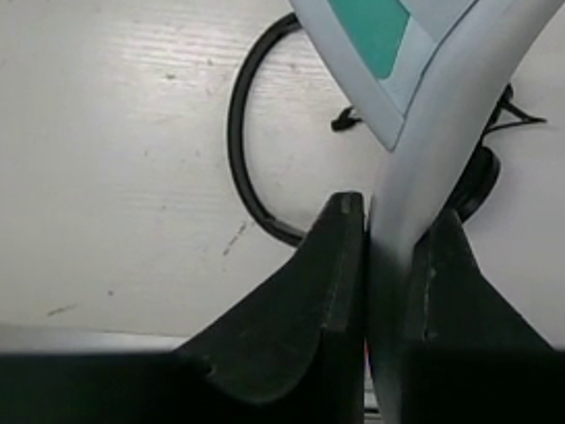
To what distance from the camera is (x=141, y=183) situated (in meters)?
0.528

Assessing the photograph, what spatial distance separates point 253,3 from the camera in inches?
20.04

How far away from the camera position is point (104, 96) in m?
0.527

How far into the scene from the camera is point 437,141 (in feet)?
0.384

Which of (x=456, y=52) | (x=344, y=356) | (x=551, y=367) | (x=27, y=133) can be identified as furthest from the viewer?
(x=27, y=133)

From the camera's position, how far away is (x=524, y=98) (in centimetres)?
49.2

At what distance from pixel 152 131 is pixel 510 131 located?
0.733 ft

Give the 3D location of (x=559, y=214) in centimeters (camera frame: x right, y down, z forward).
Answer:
(17.4, 0.2, 49.5)

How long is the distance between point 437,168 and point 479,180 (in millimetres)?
338

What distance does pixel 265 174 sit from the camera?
517 millimetres

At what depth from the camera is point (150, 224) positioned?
53.0 centimetres

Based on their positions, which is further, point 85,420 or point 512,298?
point 512,298

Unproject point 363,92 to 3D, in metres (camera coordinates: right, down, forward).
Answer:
(0.012, -0.017, 0.117)

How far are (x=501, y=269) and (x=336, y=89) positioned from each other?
0.154 meters

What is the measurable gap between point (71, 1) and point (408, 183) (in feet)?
1.472

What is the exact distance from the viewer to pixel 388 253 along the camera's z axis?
0.426ft

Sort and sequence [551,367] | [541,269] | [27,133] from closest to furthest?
[551,367], [541,269], [27,133]

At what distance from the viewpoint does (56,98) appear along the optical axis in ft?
1.740

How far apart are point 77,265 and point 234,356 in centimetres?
47.3

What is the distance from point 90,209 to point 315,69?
16.4 cm

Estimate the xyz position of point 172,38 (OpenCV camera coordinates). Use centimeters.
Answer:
(-6.7, -10.9, 51.8)

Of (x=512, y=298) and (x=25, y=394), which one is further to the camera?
(x=512, y=298)
